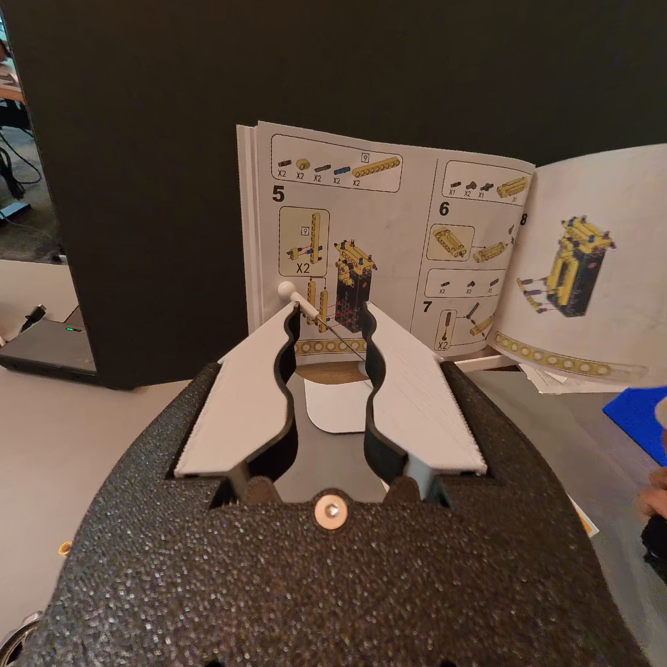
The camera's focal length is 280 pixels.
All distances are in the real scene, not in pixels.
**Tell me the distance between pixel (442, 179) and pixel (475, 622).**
About 0.182 metres.

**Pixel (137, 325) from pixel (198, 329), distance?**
About 0.028 metres.

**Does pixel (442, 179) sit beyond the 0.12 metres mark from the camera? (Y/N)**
Y.

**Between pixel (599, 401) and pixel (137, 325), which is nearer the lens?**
Pixel (137, 325).

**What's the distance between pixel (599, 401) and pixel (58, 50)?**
About 0.619 metres.

